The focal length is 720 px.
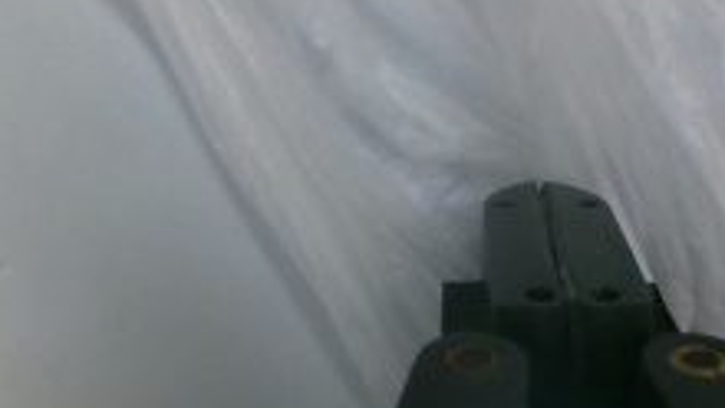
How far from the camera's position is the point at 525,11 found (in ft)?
0.388

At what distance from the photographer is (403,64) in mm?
123

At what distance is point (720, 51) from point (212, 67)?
0.085m

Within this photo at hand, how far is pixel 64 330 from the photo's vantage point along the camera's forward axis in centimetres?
14.6

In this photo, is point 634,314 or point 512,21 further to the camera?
point 512,21

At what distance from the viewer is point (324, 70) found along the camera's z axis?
0.403ft

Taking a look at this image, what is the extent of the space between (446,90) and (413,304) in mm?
38

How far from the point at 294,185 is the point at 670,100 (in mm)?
65

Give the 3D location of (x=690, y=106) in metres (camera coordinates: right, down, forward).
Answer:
(0.056, -0.017, 0.117)

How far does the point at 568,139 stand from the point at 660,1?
0.092 feet

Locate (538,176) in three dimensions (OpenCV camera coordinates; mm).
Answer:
(32, -5, 125)

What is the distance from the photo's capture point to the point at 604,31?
4.58 inches

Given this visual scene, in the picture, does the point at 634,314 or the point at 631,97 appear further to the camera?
the point at 631,97

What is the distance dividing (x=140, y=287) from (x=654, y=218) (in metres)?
0.094

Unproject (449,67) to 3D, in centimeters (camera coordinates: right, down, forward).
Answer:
(1.5, -2.4, 12.3)

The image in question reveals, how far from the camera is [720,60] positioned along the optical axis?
0.116m

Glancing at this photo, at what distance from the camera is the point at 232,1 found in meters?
0.119

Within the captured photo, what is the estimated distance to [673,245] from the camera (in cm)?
12.1

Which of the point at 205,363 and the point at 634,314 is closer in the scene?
the point at 634,314

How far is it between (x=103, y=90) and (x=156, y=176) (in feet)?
0.052

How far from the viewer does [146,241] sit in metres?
0.128
